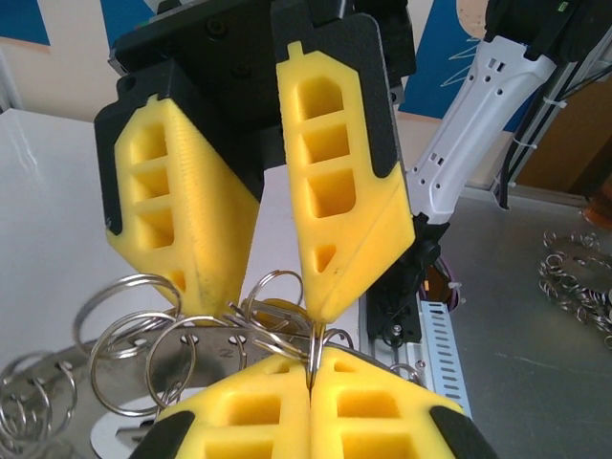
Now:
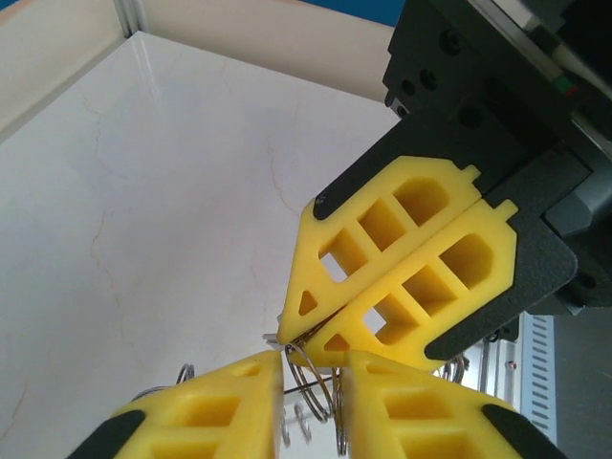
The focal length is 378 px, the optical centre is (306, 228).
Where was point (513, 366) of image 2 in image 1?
[423, 365]
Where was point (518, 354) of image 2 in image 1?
[425, 352]
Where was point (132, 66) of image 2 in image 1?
[2, 140]
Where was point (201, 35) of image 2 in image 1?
[81, 109]
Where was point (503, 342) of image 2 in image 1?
[410, 345]
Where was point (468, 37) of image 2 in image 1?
moved
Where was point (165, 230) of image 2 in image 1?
[43, 296]
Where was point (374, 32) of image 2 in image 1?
hidden
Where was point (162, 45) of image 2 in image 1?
[37, 120]
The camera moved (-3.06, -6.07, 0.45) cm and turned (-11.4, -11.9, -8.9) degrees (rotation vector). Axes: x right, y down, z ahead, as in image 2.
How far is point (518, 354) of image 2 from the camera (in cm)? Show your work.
In image 1: (425, 352)
Lens distortion: small
With the camera's turn undone = (425, 352) rotated by (11.4, 11.9, 8.9) degrees = (493, 303)
Parallax in y = 303 − 354 = -51 px
Pixels from centre = 303 − 228 = 75 px
Depth = (focal length × move down − pixels from centre × move ahead) / parallax = (378 × (-6.07) − 75 × 0.45) / (-51) = (-2294.46 − 33.75) / (-51) = -2328.21 / (-51) = 45.7 cm
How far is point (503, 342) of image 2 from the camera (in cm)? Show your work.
In image 1: (410, 345)
Lens distortion: small
With the camera's turn undone = (410, 345) rotated by (11.4, 11.9, 8.9) degrees = (479, 293)
Parallax in y = 293 − 342 = -49 px
Pixels from centre = 293 − 228 = 65 px
Depth = (focal length × move down − pixels from centre × move ahead) / parallax = (378 × (-6.07) − 65 × 0.45) / (-49) = (-2294.46 − 29.25) / (-49) = -2323.71 / (-49) = 47.4 cm
